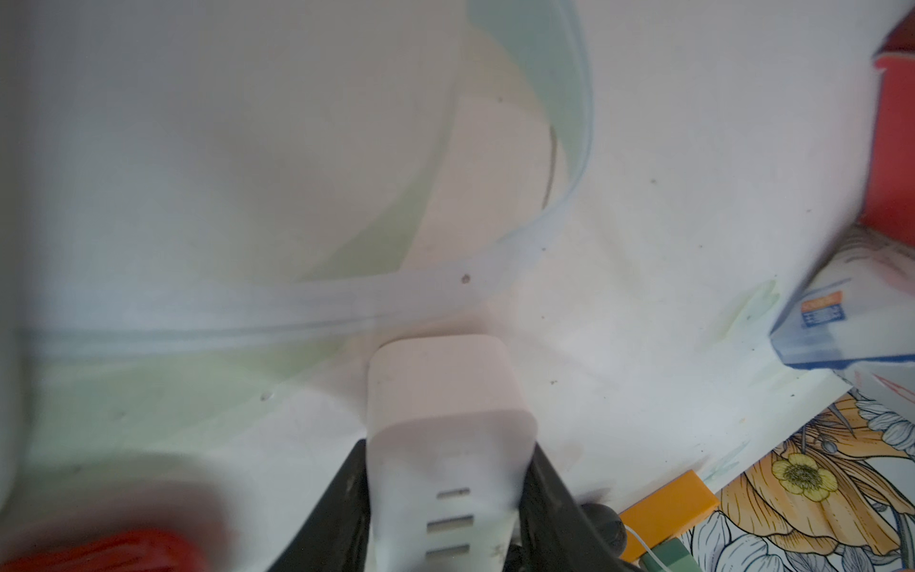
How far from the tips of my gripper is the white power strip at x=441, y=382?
~3.4 cm
